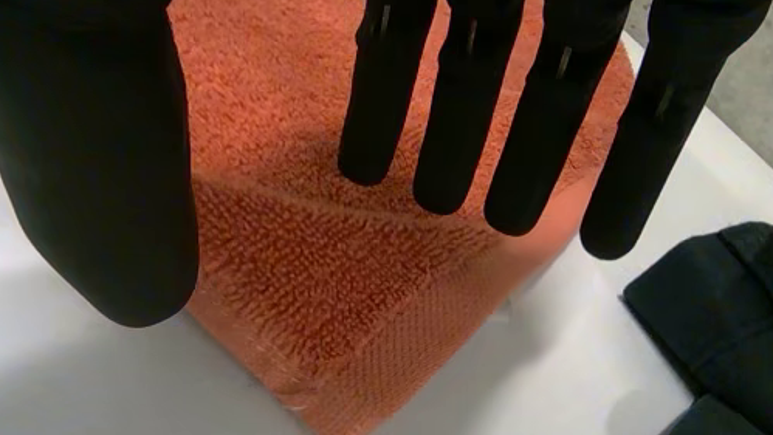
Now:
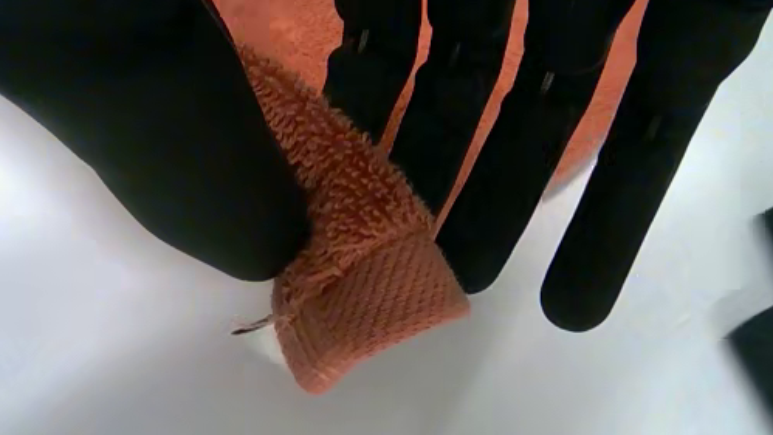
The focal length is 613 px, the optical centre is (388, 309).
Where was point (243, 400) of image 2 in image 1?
out of view
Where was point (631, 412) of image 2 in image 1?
out of view
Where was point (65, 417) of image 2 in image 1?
out of view
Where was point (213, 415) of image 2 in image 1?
out of view
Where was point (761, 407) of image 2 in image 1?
out of view
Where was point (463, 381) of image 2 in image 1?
out of view
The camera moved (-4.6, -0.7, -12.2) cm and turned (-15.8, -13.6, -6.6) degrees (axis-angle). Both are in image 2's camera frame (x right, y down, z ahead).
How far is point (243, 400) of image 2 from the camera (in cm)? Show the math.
Same point in image 1: out of view, so can't triangulate
Estimated depth ≈ 19.8 cm
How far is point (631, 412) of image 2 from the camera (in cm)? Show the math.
Same point in image 1: out of view, so can't triangulate
Estimated depth ≈ 24.8 cm
